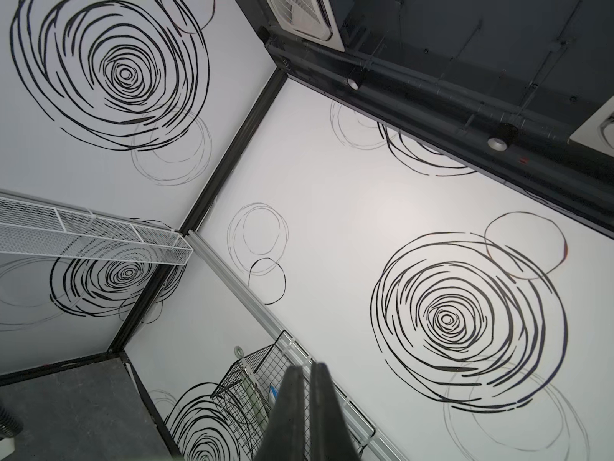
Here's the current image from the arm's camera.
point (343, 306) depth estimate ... 0.595 meters.
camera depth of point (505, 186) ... 0.505 meters.
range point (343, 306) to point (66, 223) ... 0.595 meters.
